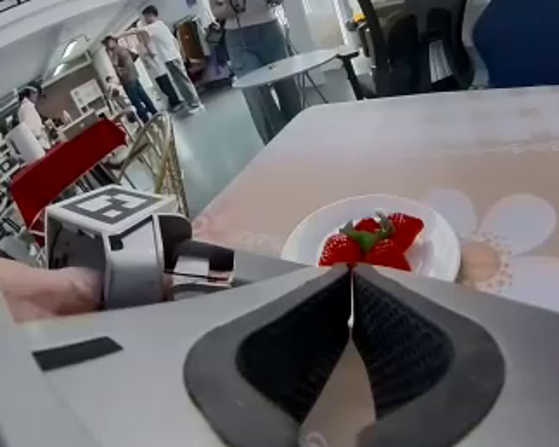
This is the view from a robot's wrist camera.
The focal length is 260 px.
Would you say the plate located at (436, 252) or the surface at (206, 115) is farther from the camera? the surface at (206, 115)
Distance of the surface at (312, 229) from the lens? 28 centimeters
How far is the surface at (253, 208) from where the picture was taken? 37 centimeters
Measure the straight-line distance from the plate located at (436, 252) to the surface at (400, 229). 5 centimeters
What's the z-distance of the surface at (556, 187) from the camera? 17 centimeters
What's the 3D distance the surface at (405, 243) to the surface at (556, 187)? 17 centimeters
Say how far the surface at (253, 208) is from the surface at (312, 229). 11 centimeters
